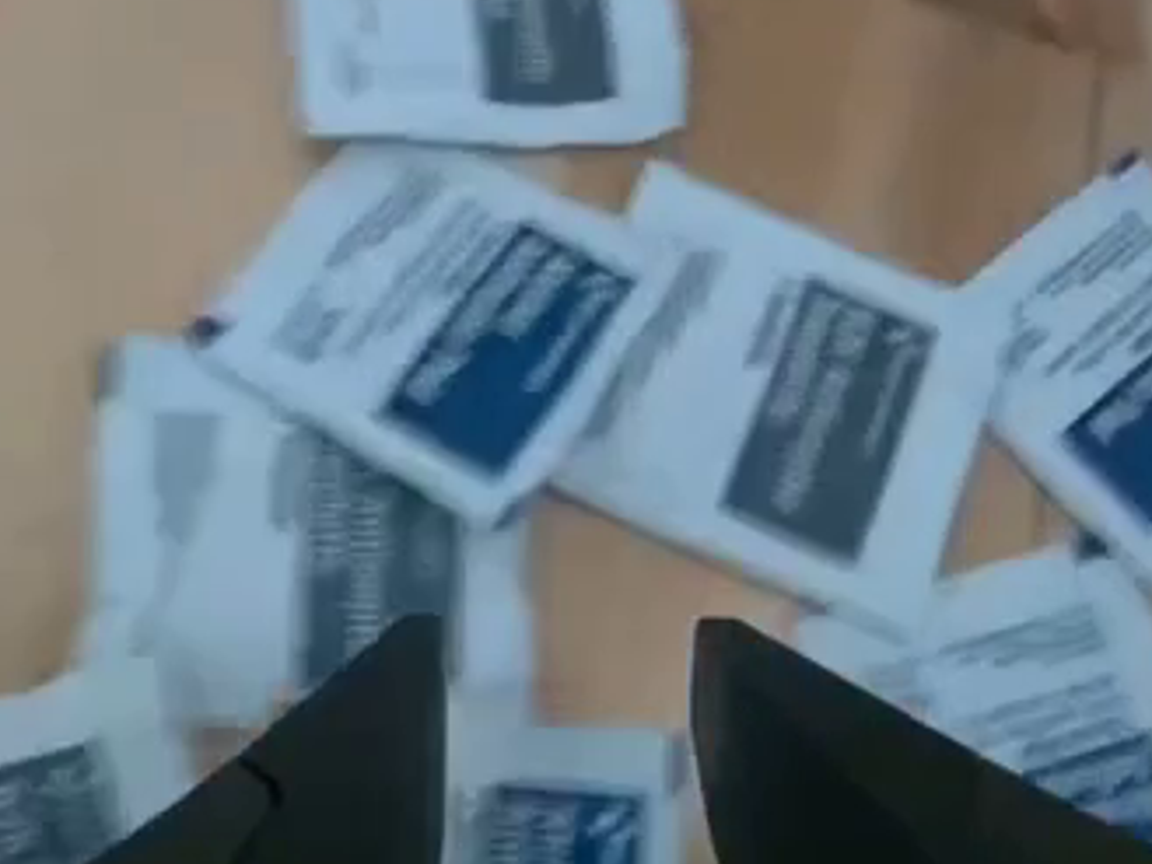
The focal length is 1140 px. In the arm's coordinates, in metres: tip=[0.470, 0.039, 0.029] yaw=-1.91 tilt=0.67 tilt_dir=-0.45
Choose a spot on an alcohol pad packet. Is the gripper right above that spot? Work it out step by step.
Alcohol pad packet: pixel (488, 36)
Where the gripper would land: (522, 695)
Offset right in the picture ~ -0.004 m
Offset up in the picture ~ 0.094 m
Picture right, in the arm's axes = (cos(yaw), sin(yaw)) = (cos(-1.91), sin(-1.91)) = (-0.333, -0.943)
Picture up, in the arm's axes = (-sin(yaw), cos(yaw)) = (0.943, -0.333)
Move = offset right * picture right + offset up * picture up = -0.004 * (-0.333, -0.943) + 0.094 * (0.943, -0.333) = (0.090, -0.028) m
Target = tip + move = (0.470, 0.039) + (0.090, -0.028) = (0.560, 0.011) m
Distance to move = sqrt(0.090**2 + (-0.028)**2) = 0.094 m
Lined up (within 0.02 m)? 0.094 >= 0.02, so no
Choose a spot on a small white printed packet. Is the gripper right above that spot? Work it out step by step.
Small white printed packet: pixel (1034, 669)
Where the gripper would land: (522, 695)
Offset right in the picture ~ 0.069 m
Offset up in the picture ~ 0.004 m
Picture right, in the arm's axes = (cos(yaw), sin(yaw)) = (cos(-1.91), sin(-1.91)) = (-0.333, -0.943)
Picture up, in the arm's axes = (-sin(yaw), cos(yaw)) = (0.943, -0.333)
Move = offset right * picture right + offset up * picture up = 0.069 * (-0.333, -0.943) + 0.004 * (0.943, -0.333) = (-0.019, -0.066) m
Target = tip + move = (0.470, 0.039) + (-0.019, -0.066) = (0.451, -0.027) m
Distance to move = sqrt((-0.019)**2 + (-0.066)**2) = 0.069 m
Lined up (within 0.02 m)? 0.069 >= 0.02, so no
